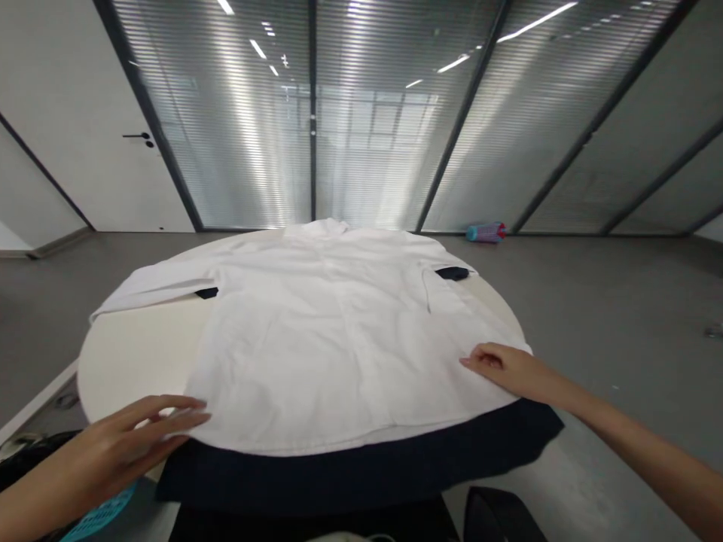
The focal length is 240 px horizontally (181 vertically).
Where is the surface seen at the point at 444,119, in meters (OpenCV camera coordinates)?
(0.612, -1.506, 1.872)

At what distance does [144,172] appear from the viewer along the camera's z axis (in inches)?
65.93

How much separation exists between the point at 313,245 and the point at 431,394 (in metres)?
0.47

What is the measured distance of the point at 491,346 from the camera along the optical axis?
14.40 inches

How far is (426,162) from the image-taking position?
211.3 cm

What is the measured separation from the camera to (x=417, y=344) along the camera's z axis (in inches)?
15.04

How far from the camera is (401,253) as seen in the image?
0.64 meters

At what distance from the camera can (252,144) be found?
3.03 m

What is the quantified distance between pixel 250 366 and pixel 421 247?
546 mm

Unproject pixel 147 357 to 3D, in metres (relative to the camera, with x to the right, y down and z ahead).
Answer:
(-0.314, 0.169, 0.318)

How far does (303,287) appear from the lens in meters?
0.47

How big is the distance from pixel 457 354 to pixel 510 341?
0.383ft

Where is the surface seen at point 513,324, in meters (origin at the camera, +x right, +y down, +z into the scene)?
(0.280, 0.132, 0.480)

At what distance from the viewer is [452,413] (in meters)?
0.29

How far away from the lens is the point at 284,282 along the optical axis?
468 millimetres

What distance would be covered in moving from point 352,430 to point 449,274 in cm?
45.7

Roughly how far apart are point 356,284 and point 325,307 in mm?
100
